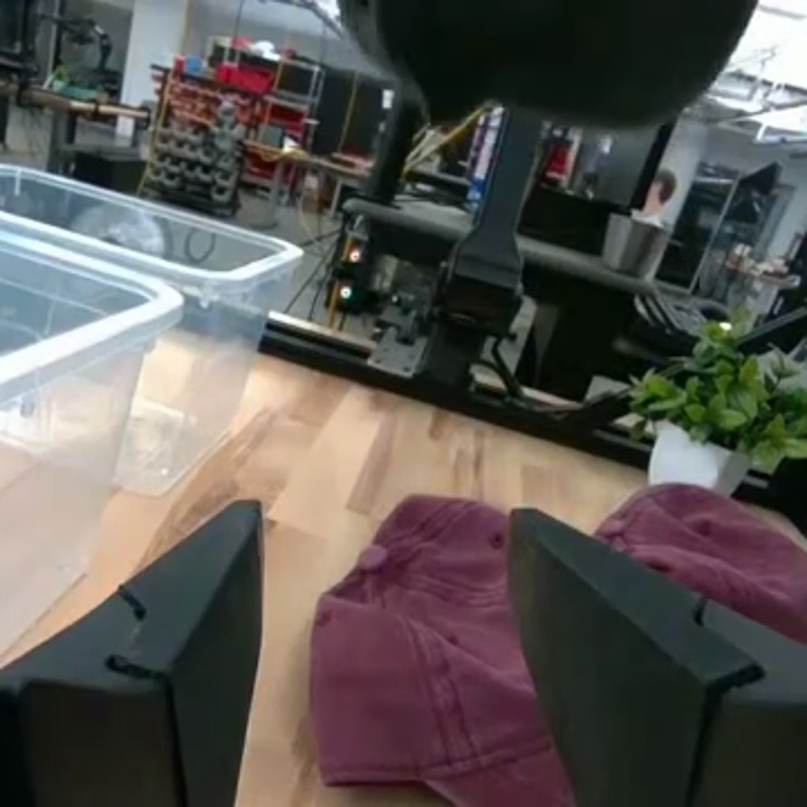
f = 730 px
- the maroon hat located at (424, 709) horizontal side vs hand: right
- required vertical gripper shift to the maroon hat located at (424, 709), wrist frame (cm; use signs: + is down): 16.4
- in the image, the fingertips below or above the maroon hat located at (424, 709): above
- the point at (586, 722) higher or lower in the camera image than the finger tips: lower
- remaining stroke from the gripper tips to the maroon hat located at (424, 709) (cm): 14.4
